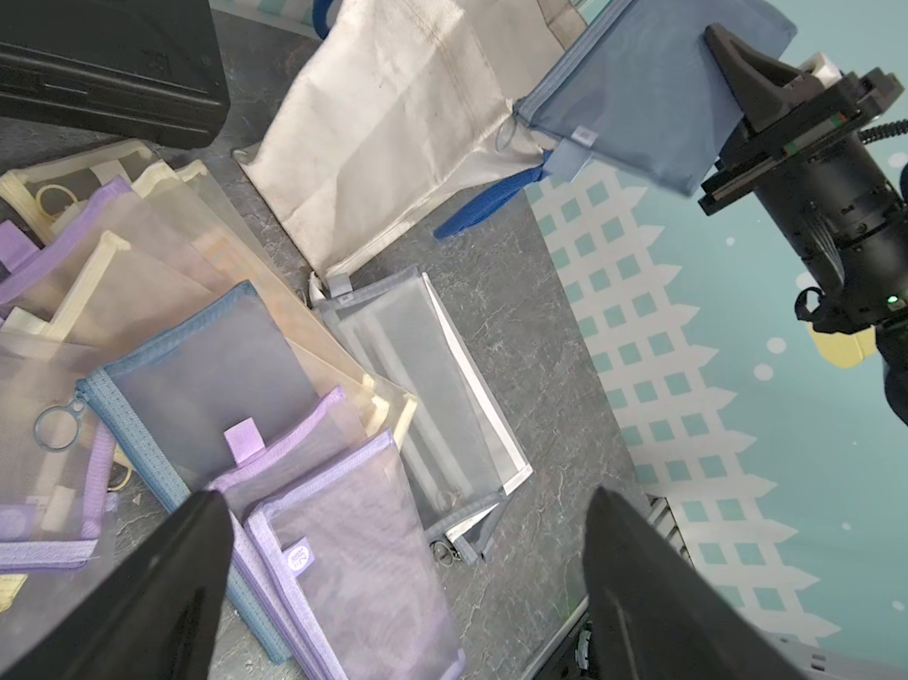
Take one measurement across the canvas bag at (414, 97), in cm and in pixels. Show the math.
True size ≈ 18.1 cm
Edge pixels: (322, 44), (533, 167)
Size in pixels = √((533 - 322)² + (167 - 44)²) = 244 px
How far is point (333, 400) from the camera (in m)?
0.353
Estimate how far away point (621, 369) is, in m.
0.756
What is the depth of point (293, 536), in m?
0.340
